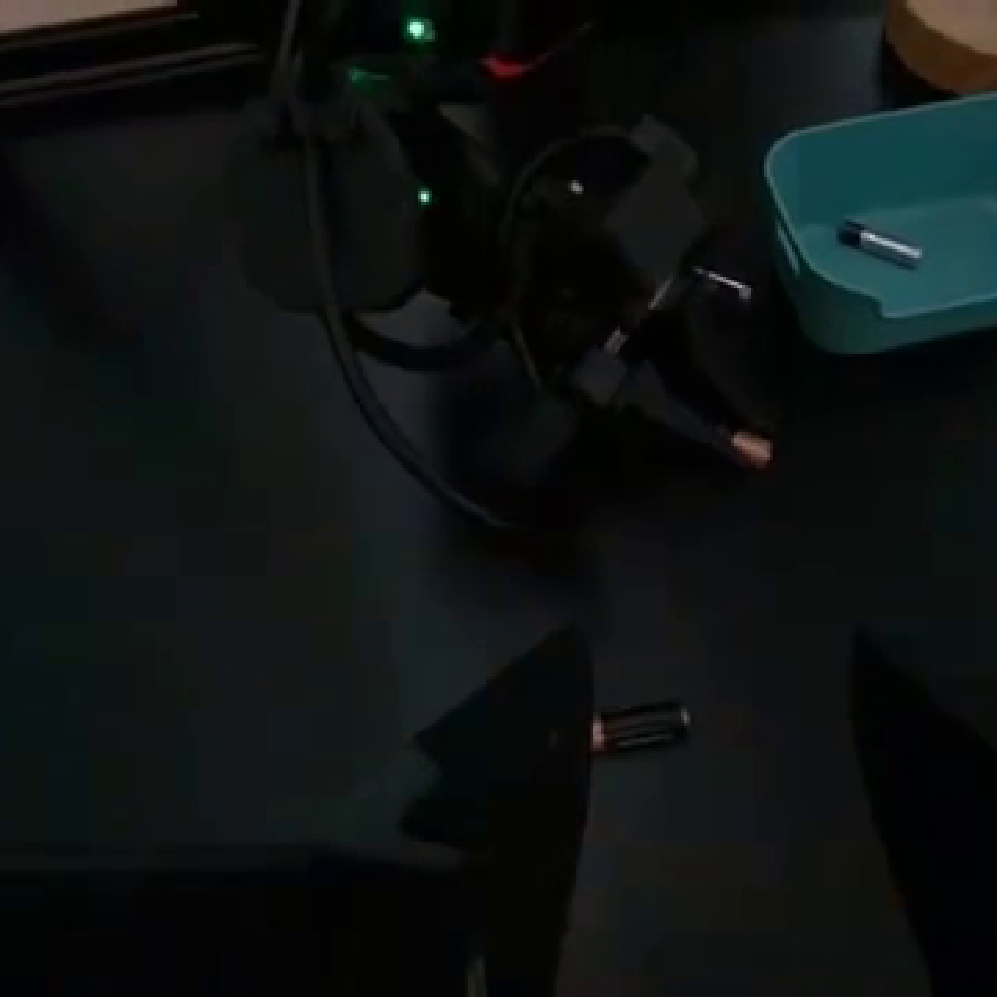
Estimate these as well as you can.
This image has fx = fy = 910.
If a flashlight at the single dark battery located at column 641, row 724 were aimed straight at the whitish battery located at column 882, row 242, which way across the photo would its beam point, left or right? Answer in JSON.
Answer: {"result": "right"}
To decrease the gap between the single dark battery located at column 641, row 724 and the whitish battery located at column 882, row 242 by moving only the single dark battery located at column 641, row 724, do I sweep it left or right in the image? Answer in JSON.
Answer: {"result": "right"}
